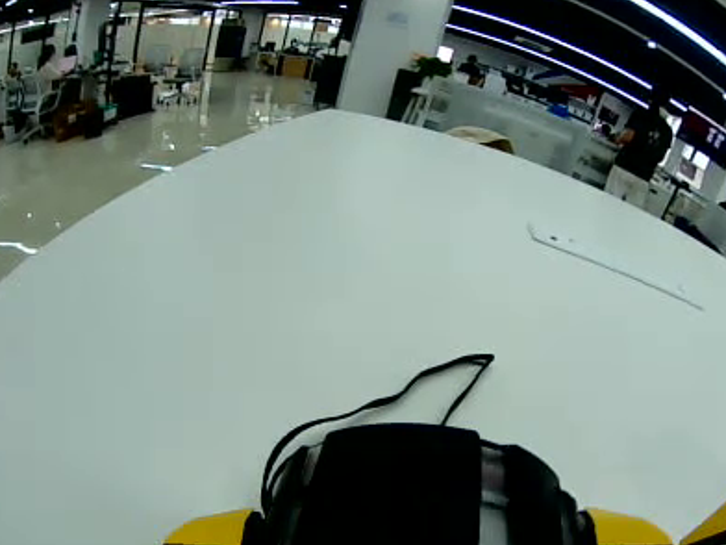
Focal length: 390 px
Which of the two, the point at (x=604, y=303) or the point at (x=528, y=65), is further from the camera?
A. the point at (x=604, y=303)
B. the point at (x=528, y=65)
B.
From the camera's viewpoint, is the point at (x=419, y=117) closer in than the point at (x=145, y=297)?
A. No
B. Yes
A.
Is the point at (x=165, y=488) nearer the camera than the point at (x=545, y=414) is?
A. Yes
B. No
A.
